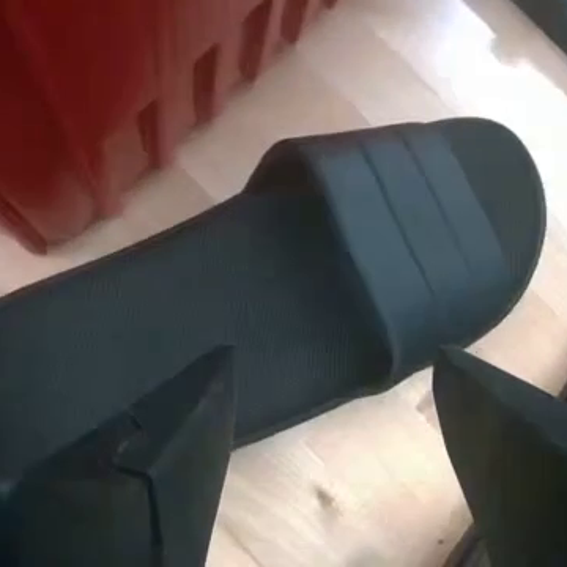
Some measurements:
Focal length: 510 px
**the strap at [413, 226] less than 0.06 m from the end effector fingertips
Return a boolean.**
False

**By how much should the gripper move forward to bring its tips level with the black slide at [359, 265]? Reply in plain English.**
Around 0.085 m to go.

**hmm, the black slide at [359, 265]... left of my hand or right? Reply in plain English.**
Looks like right.

